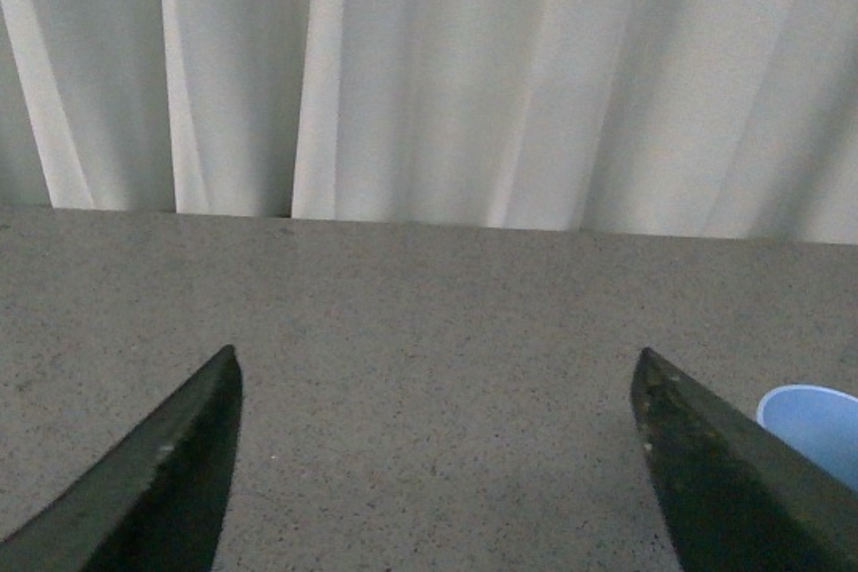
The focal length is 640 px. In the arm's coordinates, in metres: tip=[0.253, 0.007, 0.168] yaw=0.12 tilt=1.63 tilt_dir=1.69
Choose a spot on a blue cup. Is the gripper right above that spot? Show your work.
Blue cup: pixel (828, 425)
Going straight down, the gripper lands: below the picture
Gap right in the picture ≈ 0.230 m
Gap up in the picture ≈ 0.164 m
Picture right, in the arm's axes = (cos(yaw), sin(yaw)) = (cos(0.12), sin(0.12)) = (0.993, 0.120)
Picture up, in the arm's axes = (-sin(yaw), cos(yaw)) = (-0.120, 0.993)
Move = gap right × picture right + gap up × picture up = 0.230 × (0.993, 0.120) + 0.164 × (-0.120, 0.993) = (0.209, 0.190) m
Target = tip + move = (0.253, 0.007) + (0.209, 0.190) = (0.462, 0.197) m
Length of the move = √(0.209² + 0.190²) = 0.282 m
Lined up (within 0.02 m)? 0.282 ≥ 0.02, so no
